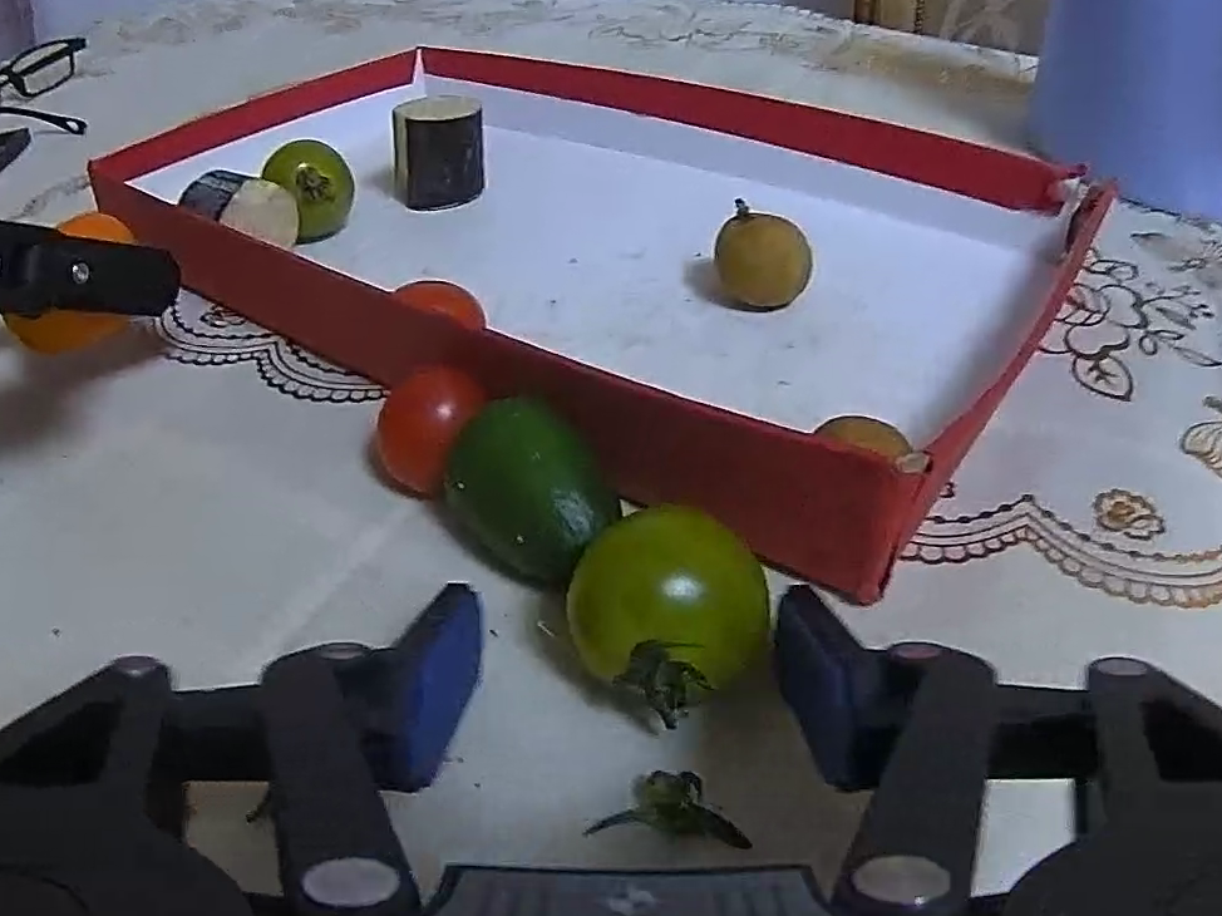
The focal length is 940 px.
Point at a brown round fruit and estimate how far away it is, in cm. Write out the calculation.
Pixel: (760, 250)
Edge pixels: (715, 242), (808, 280)
Apparent size = sqrt((808 - 715)^2 + (280 - 242)^2) = 100 px
Real size: about 2.9 cm
Distance from the camera = focal length * real size / apparent size = 940 * 2.9 / 100 = 27.3 cm
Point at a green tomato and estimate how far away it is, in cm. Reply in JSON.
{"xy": [308, 171], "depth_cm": 29.7}
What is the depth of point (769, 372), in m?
0.248
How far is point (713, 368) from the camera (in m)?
0.249
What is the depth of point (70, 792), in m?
0.060
